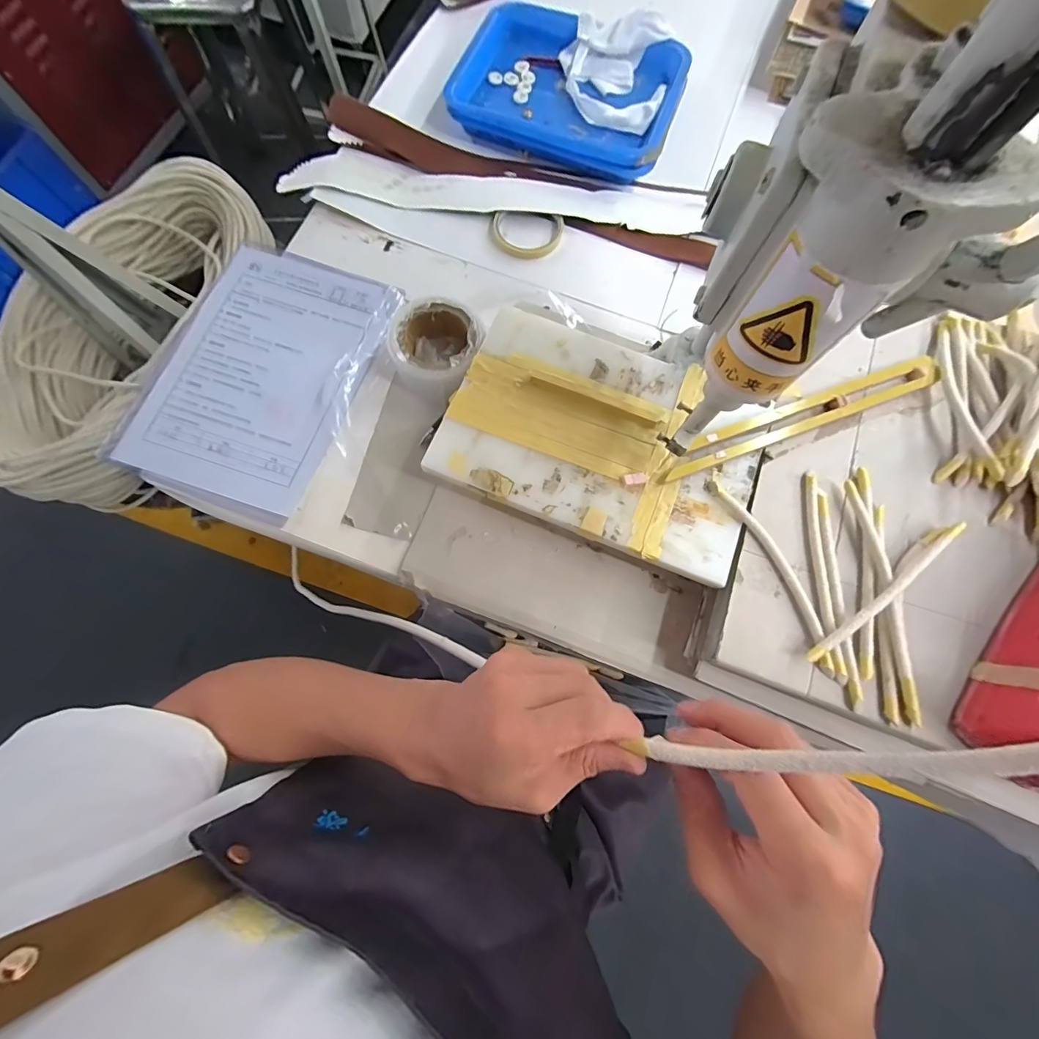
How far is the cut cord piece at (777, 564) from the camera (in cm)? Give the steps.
Endpoints: (712, 473), (822, 637)
Real size: about 17.6 cm
Size in the image = sqrt((822 - 712)^2 + (637 - 473)^2) = 197 px
Focal length: about 440 px
Distance from the camera = focal length * real size / size in the image = 440 * 17.6 / 197 = 39.3 cm
